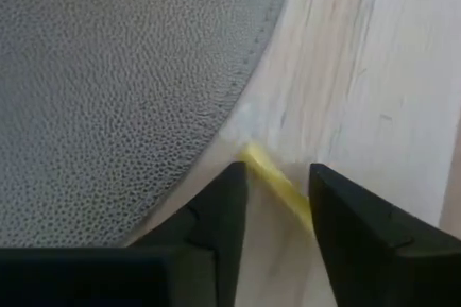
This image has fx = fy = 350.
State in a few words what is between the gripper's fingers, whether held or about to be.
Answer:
a thin yellow stick-like object
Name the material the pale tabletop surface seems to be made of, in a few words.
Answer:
light wood or wood-look material
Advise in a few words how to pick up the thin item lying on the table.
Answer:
pinch it gently across its narrow width
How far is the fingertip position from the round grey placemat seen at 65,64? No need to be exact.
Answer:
7 cm.
